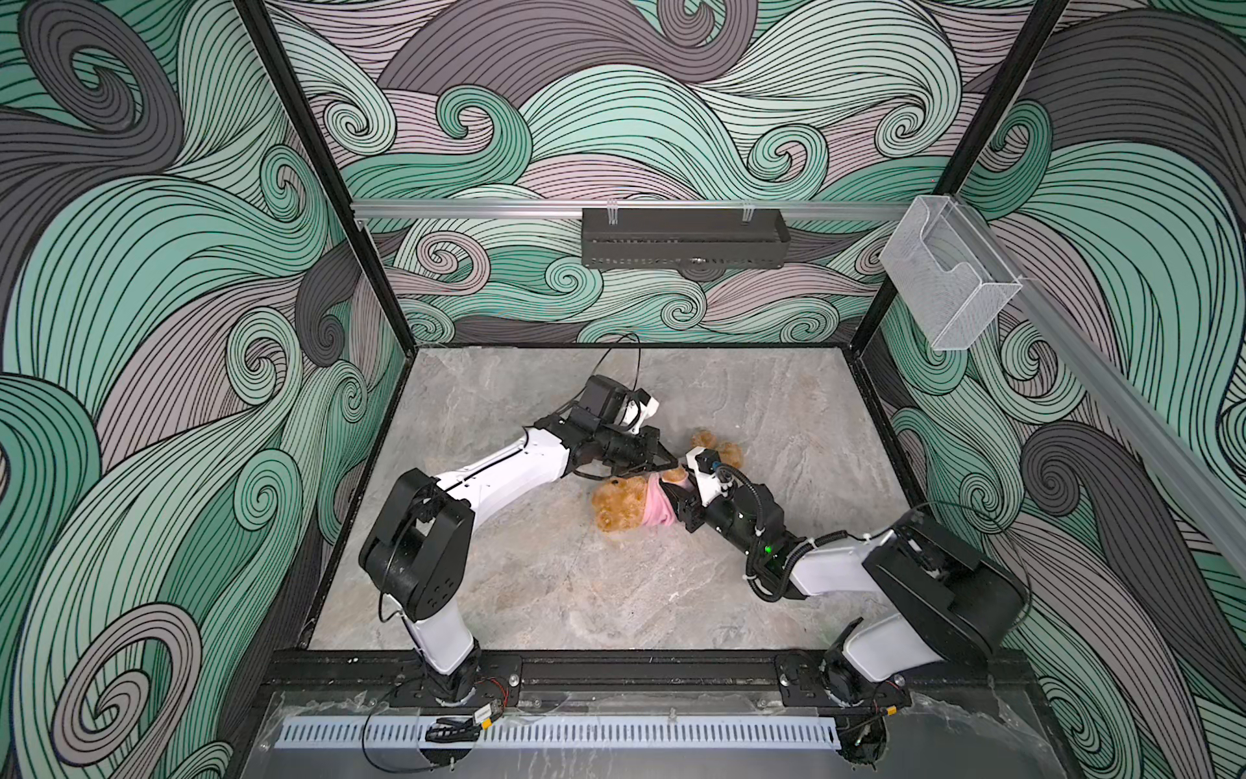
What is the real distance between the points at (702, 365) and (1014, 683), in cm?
80.5
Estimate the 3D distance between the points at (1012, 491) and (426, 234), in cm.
122.5
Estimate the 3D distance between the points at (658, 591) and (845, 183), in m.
0.870
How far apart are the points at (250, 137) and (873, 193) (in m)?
1.118
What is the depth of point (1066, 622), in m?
0.709
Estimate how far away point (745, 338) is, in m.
1.260
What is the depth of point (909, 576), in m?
0.464
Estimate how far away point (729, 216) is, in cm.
96.2
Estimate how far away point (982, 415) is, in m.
0.869
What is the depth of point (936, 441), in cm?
98.5
